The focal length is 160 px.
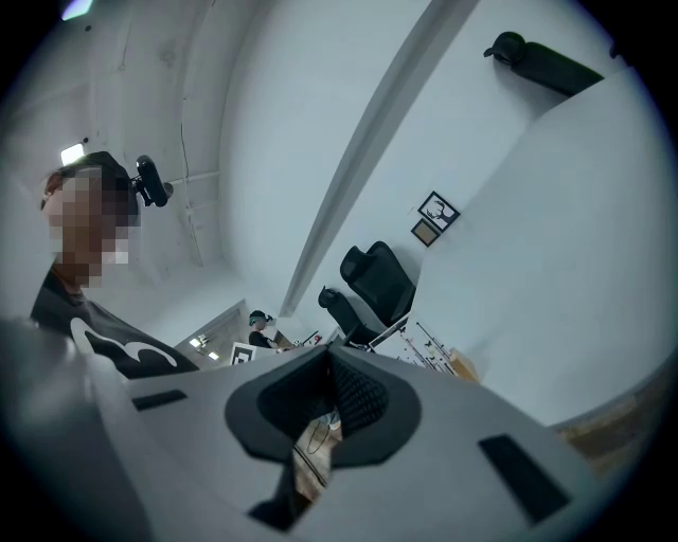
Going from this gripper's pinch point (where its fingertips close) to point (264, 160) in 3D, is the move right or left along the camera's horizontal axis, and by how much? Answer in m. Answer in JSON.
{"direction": "left", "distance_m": 0.592}

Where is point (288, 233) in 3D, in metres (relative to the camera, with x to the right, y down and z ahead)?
(-0.414, -0.318, 1.334)

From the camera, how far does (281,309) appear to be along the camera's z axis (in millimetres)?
2126

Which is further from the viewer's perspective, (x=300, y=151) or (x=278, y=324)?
(x=278, y=324)

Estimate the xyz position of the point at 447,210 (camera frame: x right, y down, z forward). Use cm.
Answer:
(60.9, -33.1, 74.8)

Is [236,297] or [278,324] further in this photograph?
[278,324]

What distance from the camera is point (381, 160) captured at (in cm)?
82.1

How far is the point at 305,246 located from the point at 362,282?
55.6 centimetres

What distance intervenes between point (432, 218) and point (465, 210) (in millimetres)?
186

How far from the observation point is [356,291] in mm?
1241

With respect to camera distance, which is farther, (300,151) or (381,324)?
(381,324)

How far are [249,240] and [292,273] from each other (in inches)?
29.63

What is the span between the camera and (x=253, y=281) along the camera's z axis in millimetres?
2221

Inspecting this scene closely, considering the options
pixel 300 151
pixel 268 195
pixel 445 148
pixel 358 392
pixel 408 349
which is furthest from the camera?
pixel 268 195

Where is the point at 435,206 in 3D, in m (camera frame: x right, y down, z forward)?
(0.555, -0.355, 0.780)

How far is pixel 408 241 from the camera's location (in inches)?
37.92

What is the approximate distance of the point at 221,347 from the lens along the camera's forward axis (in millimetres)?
4088

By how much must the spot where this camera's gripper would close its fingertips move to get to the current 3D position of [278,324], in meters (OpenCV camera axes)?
(-1.016, 0.896, 2.524)

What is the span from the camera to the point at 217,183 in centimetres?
163.5

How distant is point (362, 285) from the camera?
1175mm

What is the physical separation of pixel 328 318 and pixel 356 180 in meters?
1.45

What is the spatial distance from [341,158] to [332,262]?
824 mm

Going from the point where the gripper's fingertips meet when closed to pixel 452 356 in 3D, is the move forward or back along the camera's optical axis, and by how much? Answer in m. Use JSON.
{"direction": "forward", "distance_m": 0.062}

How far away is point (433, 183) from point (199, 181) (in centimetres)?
233.2

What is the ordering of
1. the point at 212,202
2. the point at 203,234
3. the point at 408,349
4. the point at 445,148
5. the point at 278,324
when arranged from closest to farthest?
1. the point at 408,349
2. the point at 445,148
3. the point at 212,202
4. the point at 203,234
5. the point at 278,324

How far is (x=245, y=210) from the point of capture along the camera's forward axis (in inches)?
61.05

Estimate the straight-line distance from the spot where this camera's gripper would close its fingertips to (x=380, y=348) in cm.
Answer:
16.0
